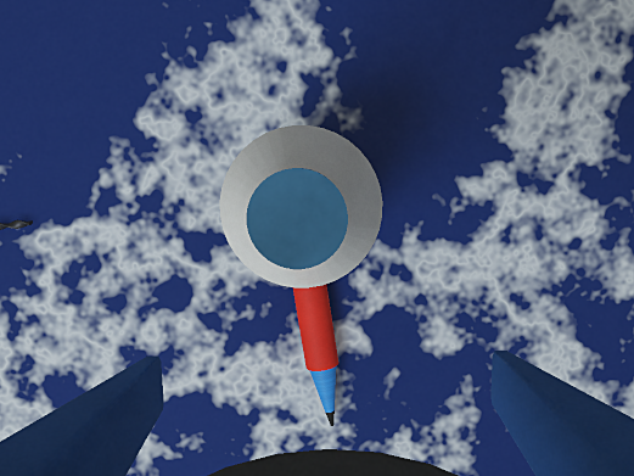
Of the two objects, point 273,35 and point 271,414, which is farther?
point 271,414

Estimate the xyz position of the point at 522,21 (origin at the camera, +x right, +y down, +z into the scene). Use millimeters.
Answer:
(109, -115, 289)

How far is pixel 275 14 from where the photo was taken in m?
0.288

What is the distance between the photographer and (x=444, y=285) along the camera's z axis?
1.009 feet

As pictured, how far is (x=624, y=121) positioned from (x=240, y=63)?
0.211 meters

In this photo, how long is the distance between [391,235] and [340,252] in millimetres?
121

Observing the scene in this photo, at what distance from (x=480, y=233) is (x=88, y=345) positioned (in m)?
0.232

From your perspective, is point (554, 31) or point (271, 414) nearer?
point (554, 31)

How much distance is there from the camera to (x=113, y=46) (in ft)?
0.953

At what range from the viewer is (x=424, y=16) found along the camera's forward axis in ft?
0.947

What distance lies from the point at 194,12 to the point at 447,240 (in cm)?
18.3

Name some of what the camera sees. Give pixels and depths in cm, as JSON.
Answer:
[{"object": "bottle", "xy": [301, 206], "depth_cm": 16.0}, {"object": "marker", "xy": [318, 342], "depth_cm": 29.2}]

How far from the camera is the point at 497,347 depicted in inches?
12.29

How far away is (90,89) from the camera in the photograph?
293 millimetres

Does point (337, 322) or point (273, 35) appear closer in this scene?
point (273, 35)

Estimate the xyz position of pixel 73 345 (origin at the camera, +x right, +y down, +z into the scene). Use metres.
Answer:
(-0.139, 0.061, 0.312)

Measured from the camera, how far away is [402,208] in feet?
0.990

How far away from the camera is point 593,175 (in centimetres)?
29.9
